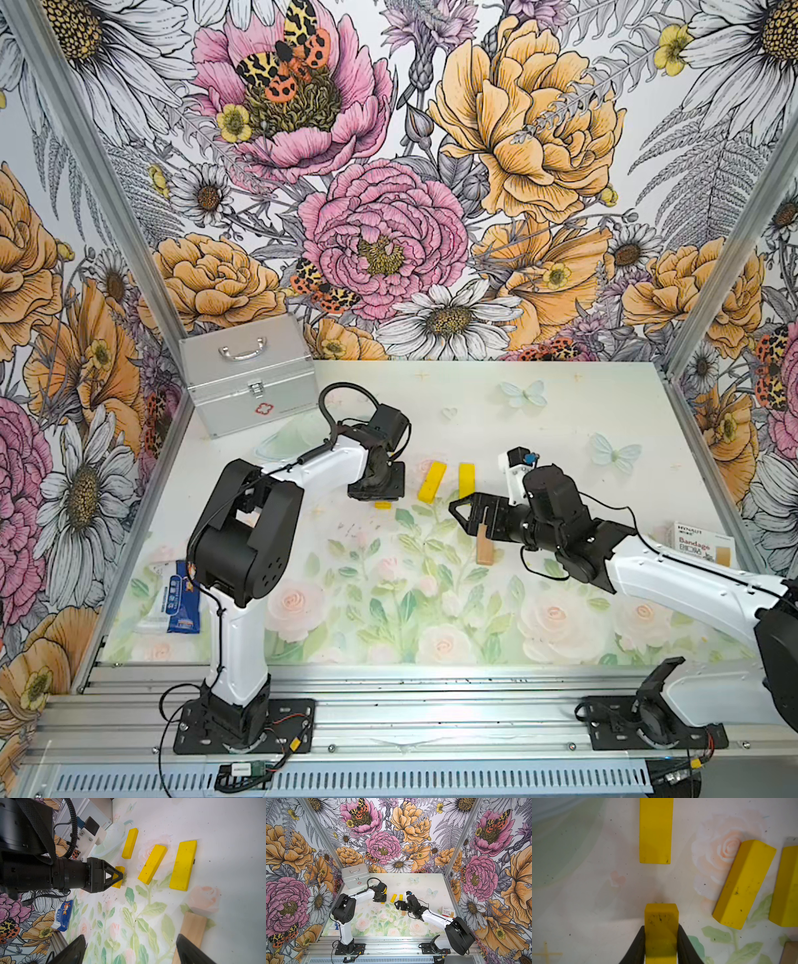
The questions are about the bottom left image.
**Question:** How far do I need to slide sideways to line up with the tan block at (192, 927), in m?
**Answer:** 0.098 meters right, roughly.

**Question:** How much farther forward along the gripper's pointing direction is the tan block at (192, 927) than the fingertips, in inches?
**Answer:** 1.7 inches or so.

